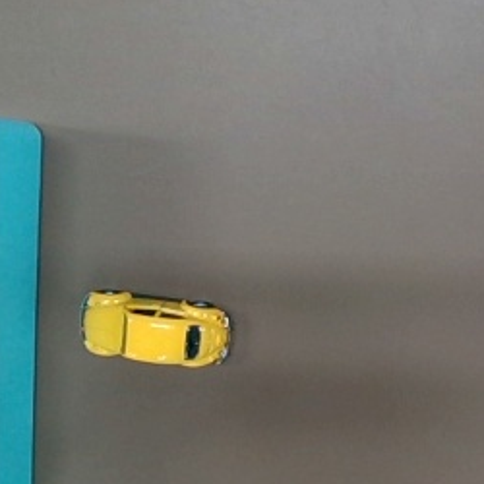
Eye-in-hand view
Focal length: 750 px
[INFO] the car actual length: 4.2 inches
[INFO] grip width for the car: 1.8 inches
[INFO] the car depth estimate: 21.1 inches
